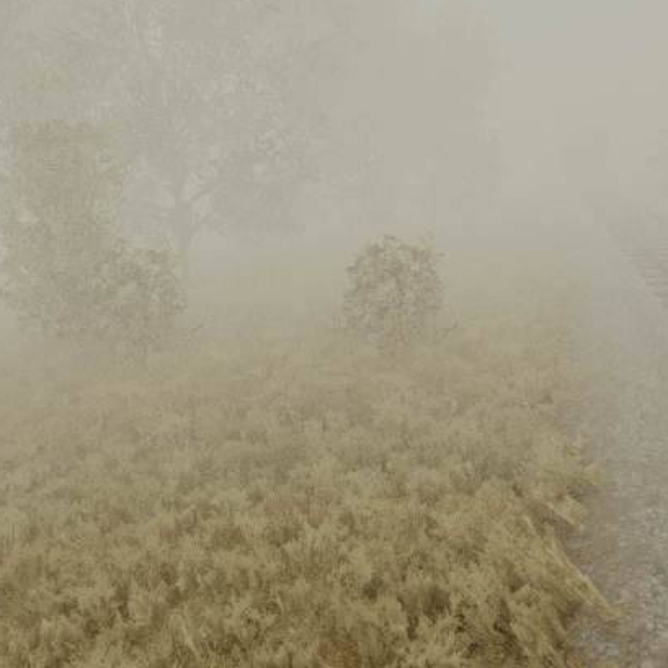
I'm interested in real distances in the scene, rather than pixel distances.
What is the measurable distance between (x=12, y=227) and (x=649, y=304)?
14.1 m

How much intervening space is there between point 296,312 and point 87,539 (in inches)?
361

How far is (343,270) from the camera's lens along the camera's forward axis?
2083cm

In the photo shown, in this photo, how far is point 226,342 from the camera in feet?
42.3

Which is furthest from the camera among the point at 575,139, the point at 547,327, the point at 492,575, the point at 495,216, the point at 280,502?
the point at 575,139

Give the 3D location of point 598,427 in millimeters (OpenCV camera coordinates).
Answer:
(3378, 1202, 7197)

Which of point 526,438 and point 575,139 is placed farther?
point 575,139

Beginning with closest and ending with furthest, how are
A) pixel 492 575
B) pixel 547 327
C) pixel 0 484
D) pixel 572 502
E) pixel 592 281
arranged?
pixel 492 575
pixel 572 502
pixel 0 484
pixel 547 327
pixel 592 281

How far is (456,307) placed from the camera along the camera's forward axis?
13.9m

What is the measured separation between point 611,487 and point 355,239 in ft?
79.1

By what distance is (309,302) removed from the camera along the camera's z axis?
15.7 meters

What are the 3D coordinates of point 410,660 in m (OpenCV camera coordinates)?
(0.51, 2.24, 3.69)

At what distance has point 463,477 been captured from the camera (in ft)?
22.1

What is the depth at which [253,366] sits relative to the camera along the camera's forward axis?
408 inches

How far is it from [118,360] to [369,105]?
23667 millimetres

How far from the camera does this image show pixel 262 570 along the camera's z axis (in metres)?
4.81

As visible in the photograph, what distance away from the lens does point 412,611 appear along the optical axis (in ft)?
16.1

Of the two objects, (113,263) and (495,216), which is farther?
(495,216)

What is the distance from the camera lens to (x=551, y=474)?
5923 millimetres

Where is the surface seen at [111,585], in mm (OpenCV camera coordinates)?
(-2260, 2545, 5103)

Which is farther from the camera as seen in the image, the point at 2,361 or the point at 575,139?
the point at 575,139

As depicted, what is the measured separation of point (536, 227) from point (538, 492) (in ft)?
77.1
